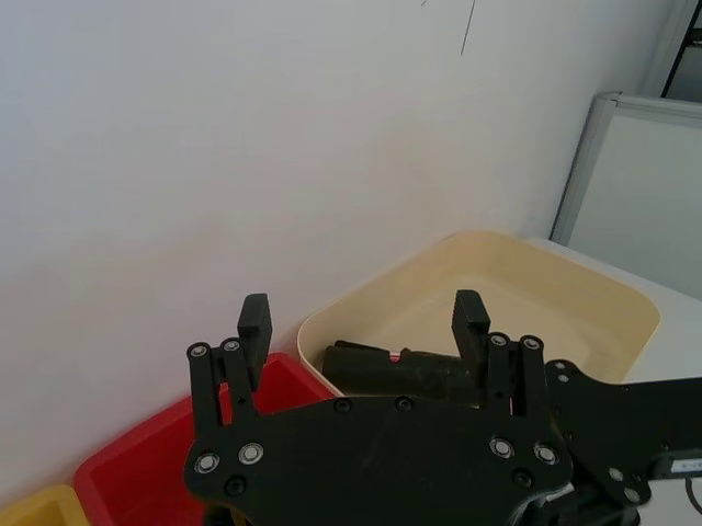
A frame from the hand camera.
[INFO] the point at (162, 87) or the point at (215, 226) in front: the point at (162, 87)
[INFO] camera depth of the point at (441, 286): 0.57 metres
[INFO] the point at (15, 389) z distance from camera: 0.25 metres
